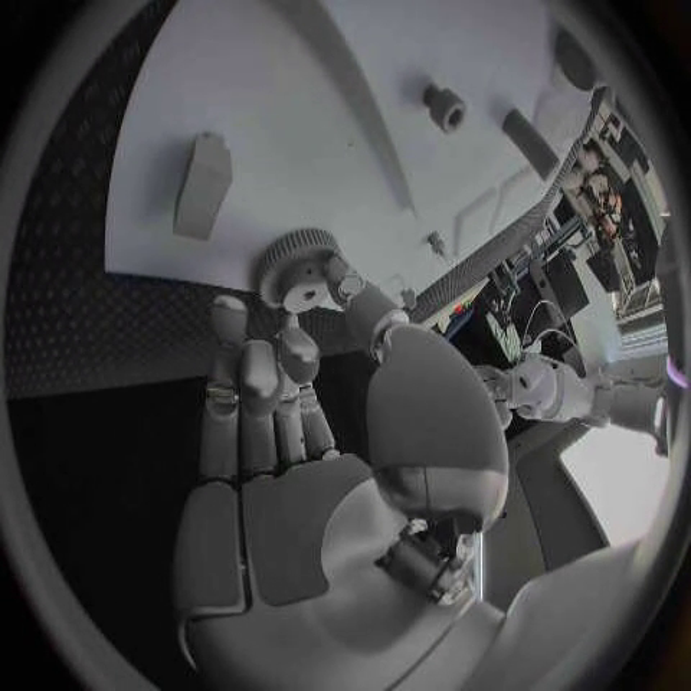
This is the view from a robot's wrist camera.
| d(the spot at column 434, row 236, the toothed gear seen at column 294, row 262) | 0.144 m |
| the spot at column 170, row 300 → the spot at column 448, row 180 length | 0.193 m |
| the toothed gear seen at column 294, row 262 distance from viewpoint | 0.108 m |
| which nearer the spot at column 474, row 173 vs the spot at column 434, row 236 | the spot at column 474, row 173 |
